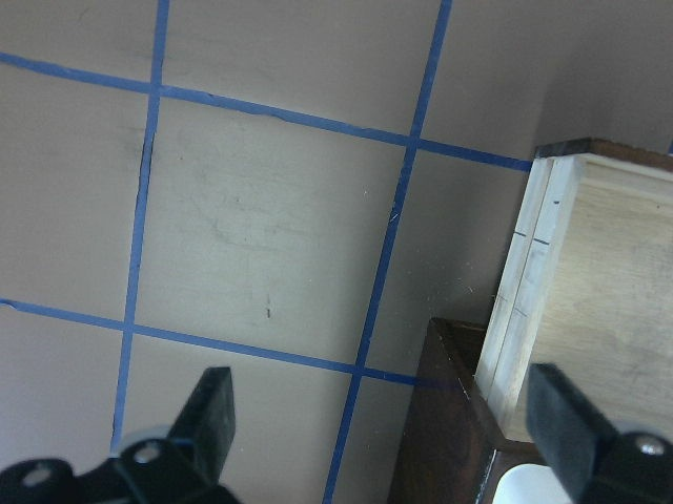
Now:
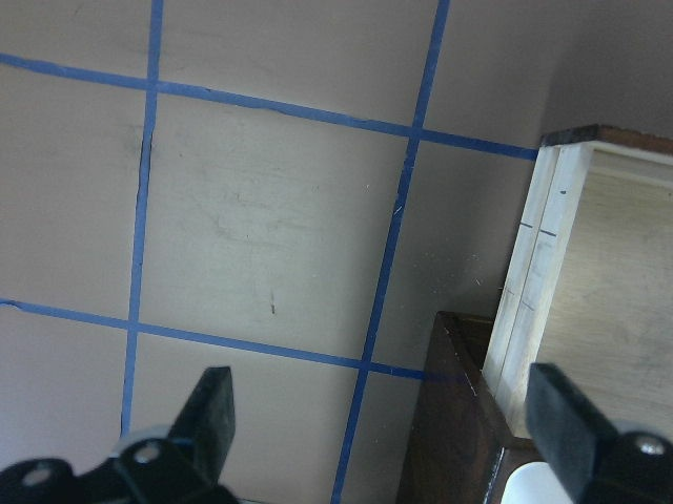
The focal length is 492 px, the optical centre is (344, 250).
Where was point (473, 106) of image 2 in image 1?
[470, 118]
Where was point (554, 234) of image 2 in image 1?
[547, 243]
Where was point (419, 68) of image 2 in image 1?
[417, 80]
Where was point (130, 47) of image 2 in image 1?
[135, 51]
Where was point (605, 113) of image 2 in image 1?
[596, 128]
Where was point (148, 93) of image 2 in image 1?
[151, 97]
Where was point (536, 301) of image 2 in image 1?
[529, 308]
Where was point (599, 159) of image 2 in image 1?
[592, 171]
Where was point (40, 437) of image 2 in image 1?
[31, 437]
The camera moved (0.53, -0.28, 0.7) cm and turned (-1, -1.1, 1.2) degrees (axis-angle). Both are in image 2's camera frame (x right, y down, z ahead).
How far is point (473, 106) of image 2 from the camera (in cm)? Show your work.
In image 1: (470, 118)
Lens distortion: small
Without the rotation = (470, 118) rotated by (1, 1.1, -1.2) degrees = (478, 105)
Parallax in x = 478 − 473 = 5 px, too small to triangulate
Depth by eye ≈ 43.5 cm
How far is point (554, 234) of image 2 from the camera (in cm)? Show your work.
In image 1: (547, 243)
Lens distortion: small
Without the rotation = (547, 243) rotated by (1, 1.1, -1.2) degrees = (558, 230)
Parallax in x = 558 − 554 = 4 px, too small to triangulate
Depth by eye ≈ 29.9 cm
